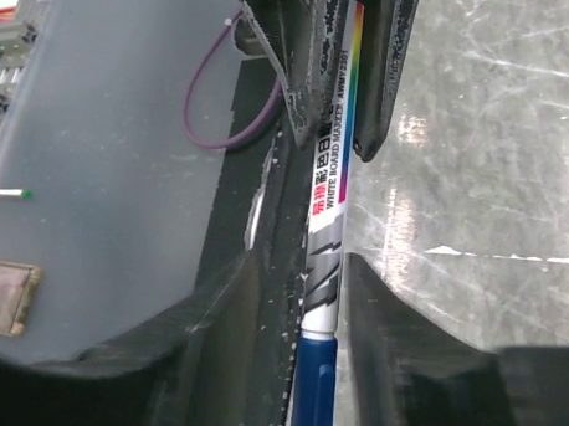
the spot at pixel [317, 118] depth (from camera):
5.0 inches
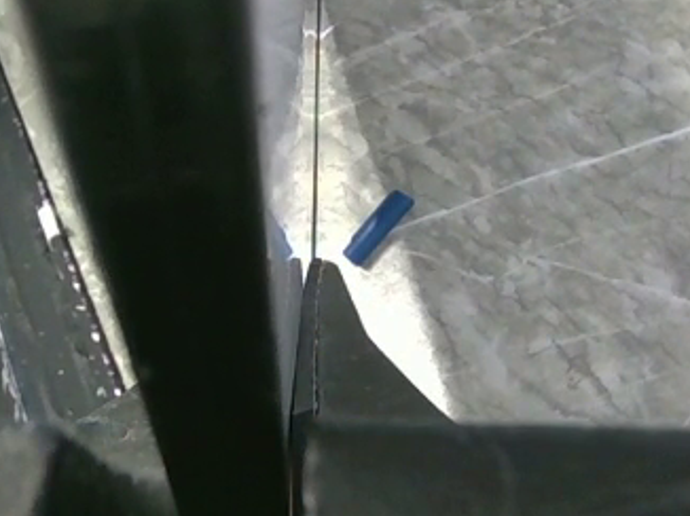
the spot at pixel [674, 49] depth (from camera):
14.2 inches
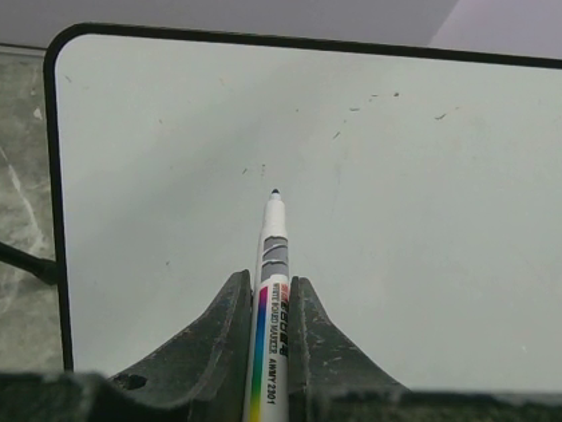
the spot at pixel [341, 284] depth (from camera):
12.7 inches
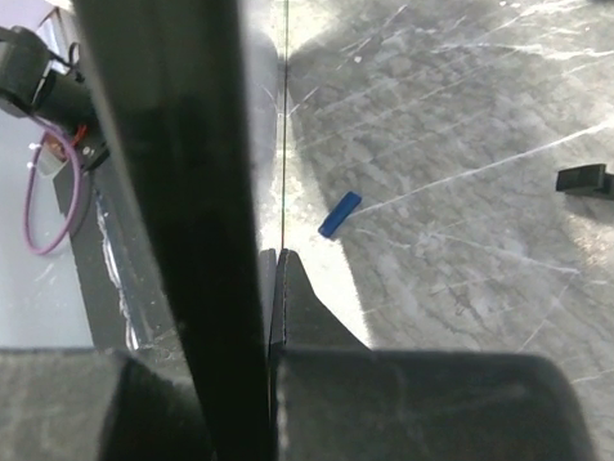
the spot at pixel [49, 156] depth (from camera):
26.2 inches
